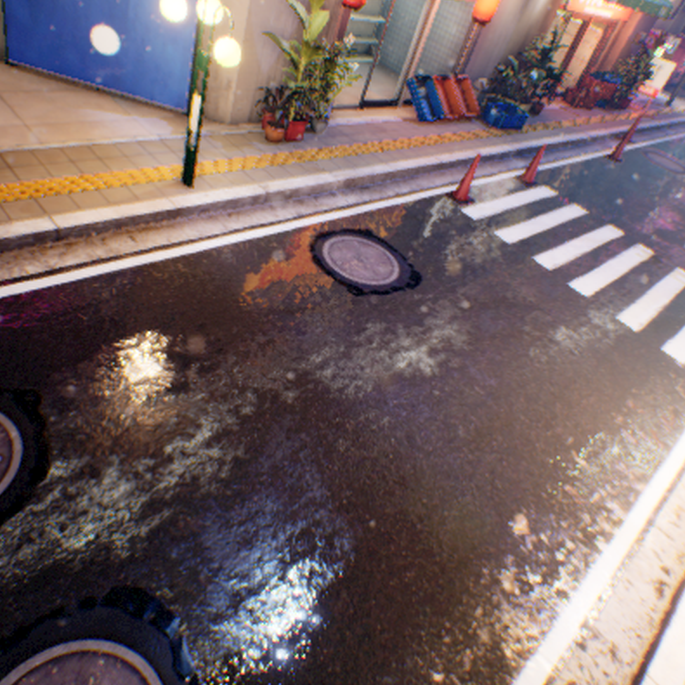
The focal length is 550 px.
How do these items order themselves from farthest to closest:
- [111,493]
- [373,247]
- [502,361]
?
[373,247] → [502,361] → [111,493]

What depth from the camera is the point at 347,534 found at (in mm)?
4405

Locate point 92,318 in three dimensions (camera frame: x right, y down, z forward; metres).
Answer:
(-2.35, -0.25, 5.23)

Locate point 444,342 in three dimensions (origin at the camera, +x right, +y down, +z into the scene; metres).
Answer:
(1.20, -0.03, 6.51)

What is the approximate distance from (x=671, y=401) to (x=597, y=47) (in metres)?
14.6

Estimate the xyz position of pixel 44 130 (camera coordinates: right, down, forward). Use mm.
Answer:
(-3860, -2759, 6986)

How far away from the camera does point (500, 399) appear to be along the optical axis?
19.9ft

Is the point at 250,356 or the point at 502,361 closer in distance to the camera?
the point at 250,356

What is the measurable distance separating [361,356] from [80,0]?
632cm

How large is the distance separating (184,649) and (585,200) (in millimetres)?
11059

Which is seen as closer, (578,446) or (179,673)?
(179,673)

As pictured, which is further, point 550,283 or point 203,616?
point 550,283

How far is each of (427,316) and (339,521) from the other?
308 centimetres

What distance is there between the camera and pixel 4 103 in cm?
720

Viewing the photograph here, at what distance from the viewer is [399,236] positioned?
8.04 m

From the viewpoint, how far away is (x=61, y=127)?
7168 mm

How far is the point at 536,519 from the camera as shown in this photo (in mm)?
5040

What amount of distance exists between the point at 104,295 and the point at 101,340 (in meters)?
0.63

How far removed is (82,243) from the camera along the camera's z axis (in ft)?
19.4

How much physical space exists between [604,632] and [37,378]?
193 inches

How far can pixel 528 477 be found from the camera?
536 centimetres

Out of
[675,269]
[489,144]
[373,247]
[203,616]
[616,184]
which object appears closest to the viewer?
[203,616]
